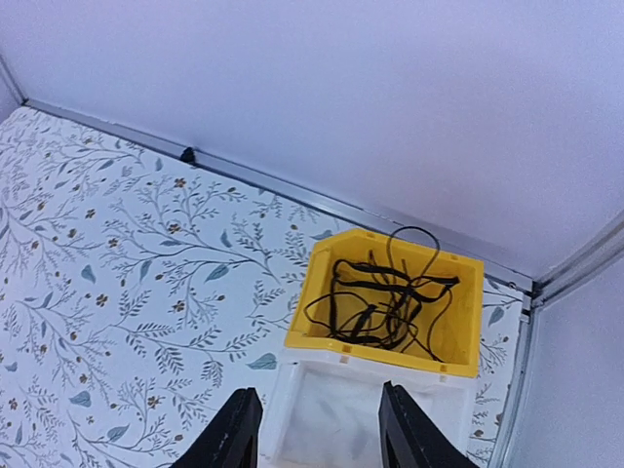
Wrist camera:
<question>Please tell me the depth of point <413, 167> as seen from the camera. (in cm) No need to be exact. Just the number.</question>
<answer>35</answer>
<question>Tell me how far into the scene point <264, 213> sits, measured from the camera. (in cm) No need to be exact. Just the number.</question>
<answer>42</answer>
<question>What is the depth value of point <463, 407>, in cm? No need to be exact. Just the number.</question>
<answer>24</answer>
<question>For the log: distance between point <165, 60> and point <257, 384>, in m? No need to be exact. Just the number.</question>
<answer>0.40</answer>
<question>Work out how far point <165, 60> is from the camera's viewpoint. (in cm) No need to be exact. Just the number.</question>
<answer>36</answer>
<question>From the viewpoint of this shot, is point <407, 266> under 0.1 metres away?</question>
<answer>No.</answer>
